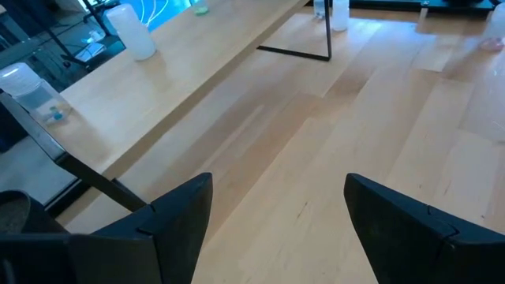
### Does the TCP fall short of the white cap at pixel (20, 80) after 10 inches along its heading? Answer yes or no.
no

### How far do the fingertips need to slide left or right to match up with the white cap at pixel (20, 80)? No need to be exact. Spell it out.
left by ten inches

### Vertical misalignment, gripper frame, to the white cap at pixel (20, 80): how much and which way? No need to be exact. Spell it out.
up by one inch

